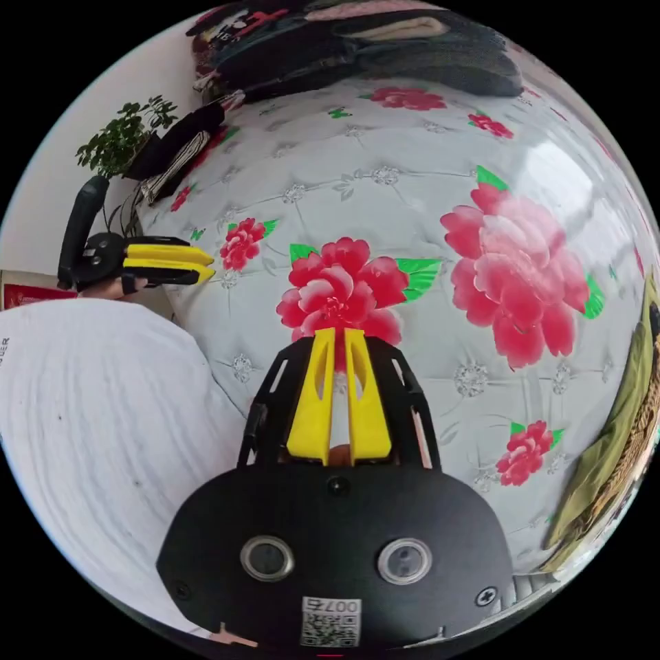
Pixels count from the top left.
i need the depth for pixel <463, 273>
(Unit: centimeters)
Around 16.7 cm.

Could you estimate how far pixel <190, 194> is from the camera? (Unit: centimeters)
34.9 cm from the camera.

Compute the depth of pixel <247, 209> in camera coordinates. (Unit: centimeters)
26.9 cm or so.

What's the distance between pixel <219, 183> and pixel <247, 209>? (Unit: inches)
About 6.6 in.

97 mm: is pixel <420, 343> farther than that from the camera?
Yes

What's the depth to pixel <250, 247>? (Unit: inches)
Looks like 10.0 in.

